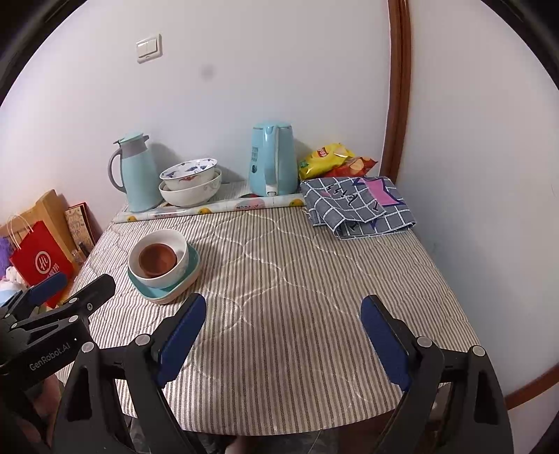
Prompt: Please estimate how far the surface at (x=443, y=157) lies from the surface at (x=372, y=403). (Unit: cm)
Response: 60.2 centimetres

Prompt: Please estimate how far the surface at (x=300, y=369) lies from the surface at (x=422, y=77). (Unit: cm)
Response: 79.8 centimetres

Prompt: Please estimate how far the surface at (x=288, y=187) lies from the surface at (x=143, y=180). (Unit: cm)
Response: 44.2 centimetres

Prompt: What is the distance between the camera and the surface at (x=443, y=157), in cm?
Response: 44.6 centimetres

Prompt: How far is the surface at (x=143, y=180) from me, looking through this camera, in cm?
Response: 53.2 centimetres

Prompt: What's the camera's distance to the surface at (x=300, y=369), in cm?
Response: 26.0 centimetres

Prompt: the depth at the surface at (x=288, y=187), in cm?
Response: 59.1 centimetres

